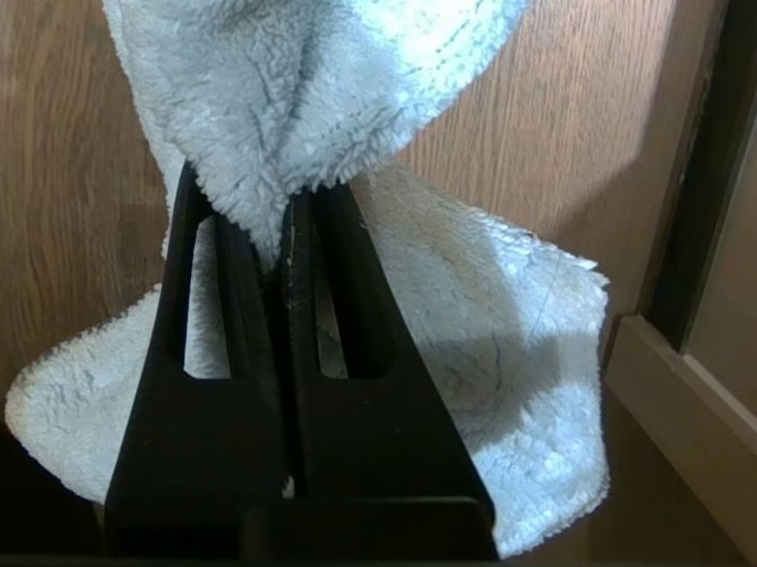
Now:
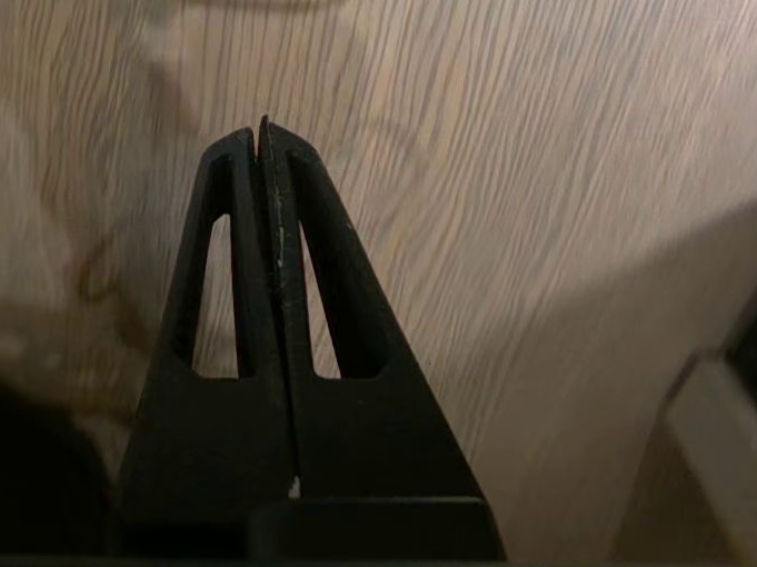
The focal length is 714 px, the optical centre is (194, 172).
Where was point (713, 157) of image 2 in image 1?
[591, 125]
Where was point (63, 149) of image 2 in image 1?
[48, 166]
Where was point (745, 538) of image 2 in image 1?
[685, 458]
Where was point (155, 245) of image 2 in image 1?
[132, 253]
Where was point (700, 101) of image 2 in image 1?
[571, 78]
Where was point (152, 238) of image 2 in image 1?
[130, 246]
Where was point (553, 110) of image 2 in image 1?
[456, 95]
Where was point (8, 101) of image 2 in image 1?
out of view
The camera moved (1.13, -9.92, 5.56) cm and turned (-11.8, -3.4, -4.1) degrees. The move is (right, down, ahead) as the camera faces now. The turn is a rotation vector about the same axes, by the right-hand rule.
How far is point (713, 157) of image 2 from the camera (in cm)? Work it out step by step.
Same point in image 1: (591, 125)
Lens distortion: too large to triangulate
Depth ≈ 39.7 cm
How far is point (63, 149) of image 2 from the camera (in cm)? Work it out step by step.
Same point in image 1: (48, 166)
Lens distortion: small
With the camera's turn undone = (48, 166) rotated by (11.8, 3.4, 4.1) degrees = (95, 8)
Shift in y = 8 - 149 = -141 px
Pixels from centre = 8 - 172 = -164 px
Depth = (focal length * move down - pixels from centre * move ahead) / shift = (714 * (-9.92) - (-164) * 5.56) / (-141) = (-7082.88 - (-911.84)) / (-141) = -6171.04 / (-141) = 43.8 cm
